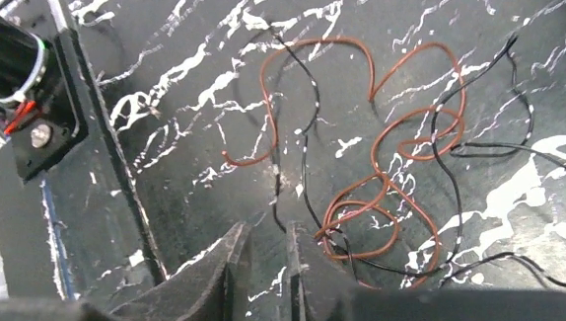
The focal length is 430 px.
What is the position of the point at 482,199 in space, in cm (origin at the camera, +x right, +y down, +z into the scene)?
(9.1, 1.8, 19.2)

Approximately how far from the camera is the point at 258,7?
292 millimetres

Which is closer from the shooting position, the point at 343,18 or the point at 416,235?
the point at 416,235

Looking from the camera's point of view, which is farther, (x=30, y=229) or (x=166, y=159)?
(x=30, y=229)

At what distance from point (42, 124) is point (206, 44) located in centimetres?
15.4

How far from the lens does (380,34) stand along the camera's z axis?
0.244 m

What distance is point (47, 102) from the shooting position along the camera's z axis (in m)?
0.355

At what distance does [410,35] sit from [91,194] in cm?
23.9

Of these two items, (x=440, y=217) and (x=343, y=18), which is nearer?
(x=440, y=217)

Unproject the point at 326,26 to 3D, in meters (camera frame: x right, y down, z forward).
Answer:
(0.027, -0.081, 0.262)

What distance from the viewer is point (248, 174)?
0.251m

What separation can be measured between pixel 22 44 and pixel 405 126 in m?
0.307

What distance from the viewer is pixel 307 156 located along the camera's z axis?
238 mm

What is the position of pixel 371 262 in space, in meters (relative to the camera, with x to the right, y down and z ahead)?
(0.043, 0.049, 0.204)

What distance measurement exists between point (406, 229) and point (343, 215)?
0.107 feet

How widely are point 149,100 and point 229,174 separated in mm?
97

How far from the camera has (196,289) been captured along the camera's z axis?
8.8 centimetres

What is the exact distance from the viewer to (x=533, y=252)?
176 mm

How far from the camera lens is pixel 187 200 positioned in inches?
10.42

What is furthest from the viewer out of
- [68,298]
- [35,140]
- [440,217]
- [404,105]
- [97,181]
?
[35,140]

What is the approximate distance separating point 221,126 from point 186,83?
49 mm

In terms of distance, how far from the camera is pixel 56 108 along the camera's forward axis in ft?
1.143

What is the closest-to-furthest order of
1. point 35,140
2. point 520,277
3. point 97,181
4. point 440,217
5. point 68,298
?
1. point 520,277
2. point 440,217
3. point 68,298
4. point 97,181
5. point 35,140
